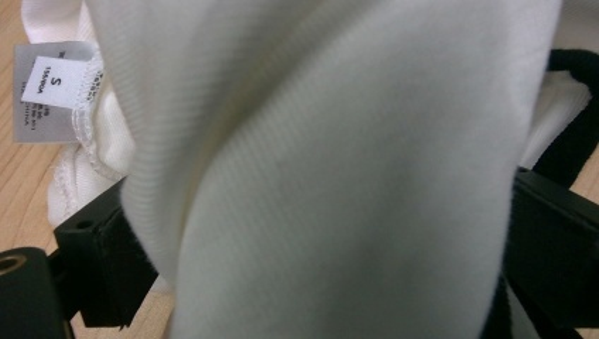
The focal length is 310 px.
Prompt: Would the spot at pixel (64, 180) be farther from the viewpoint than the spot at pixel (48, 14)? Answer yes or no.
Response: No.

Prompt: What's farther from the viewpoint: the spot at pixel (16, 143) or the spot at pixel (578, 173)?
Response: The spot at pixel (16, 143).

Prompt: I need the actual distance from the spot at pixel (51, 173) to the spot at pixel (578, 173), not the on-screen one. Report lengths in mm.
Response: 181 millimetres.

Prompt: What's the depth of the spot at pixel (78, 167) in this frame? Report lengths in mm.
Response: 98 millimetres.

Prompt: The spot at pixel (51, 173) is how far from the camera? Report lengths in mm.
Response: 114 millimetres.

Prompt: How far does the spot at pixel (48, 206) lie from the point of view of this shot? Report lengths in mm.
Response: 109 millimetres.

